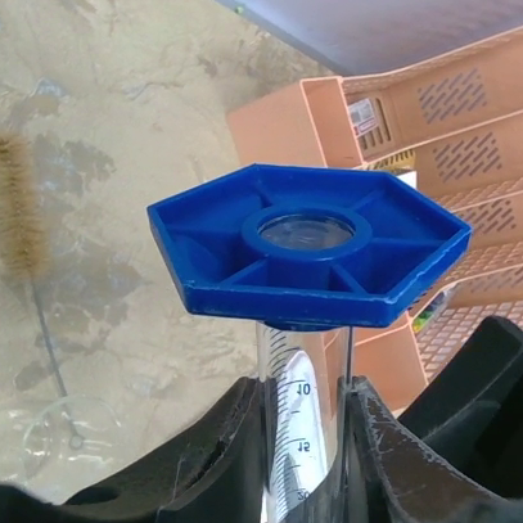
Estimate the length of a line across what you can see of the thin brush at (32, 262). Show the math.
Real size ≈ 2.6 cm
Edge pixels: (6, 267), (49, 259)
Size in the image = √((49 − 6)² + (267 − 259)²) = 44 px
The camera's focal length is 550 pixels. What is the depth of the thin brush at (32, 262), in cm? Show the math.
Distance from the camera = focal length × real size ÷ size in the image = 550 × 2.6 ÷ 44 = 32.5 cm
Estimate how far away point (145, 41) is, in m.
0.436
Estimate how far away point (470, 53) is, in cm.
64.2
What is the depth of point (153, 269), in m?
0.418
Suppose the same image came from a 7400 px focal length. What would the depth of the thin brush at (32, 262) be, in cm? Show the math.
Distance from the camera = focal length × real size ÷ size in the image = 7400 × 2.6 ÷ 44 = 437.3 cm
